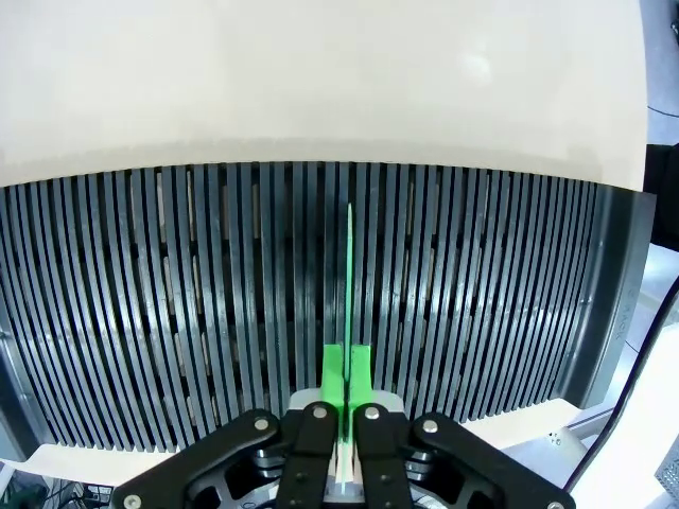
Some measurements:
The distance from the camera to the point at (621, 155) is 9 inches.
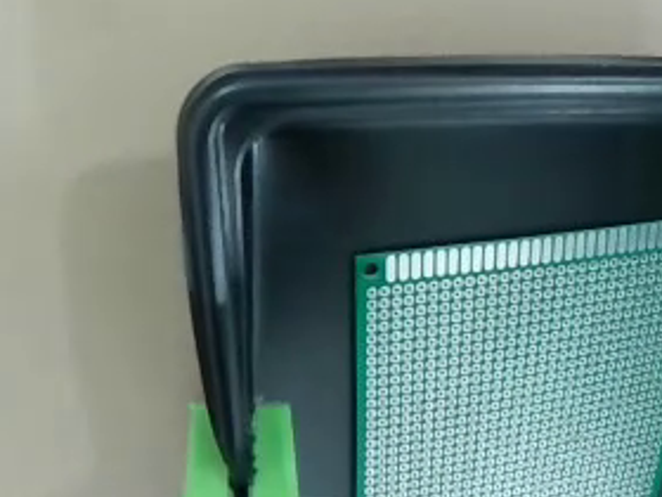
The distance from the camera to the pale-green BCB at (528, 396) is 7 inches.
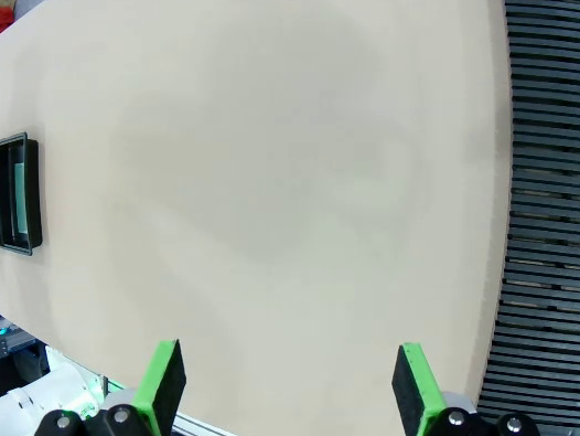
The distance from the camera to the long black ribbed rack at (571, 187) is 9 inches.
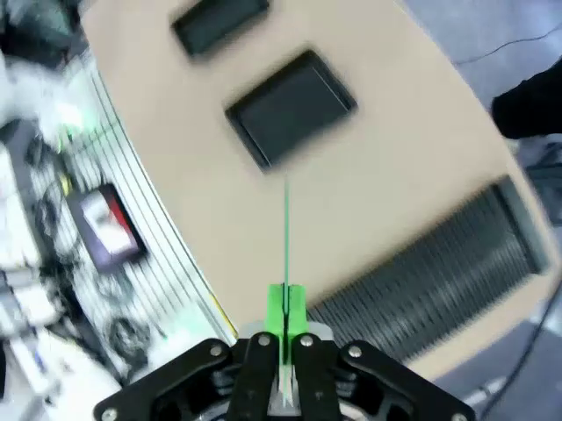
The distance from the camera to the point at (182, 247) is 29 inches.
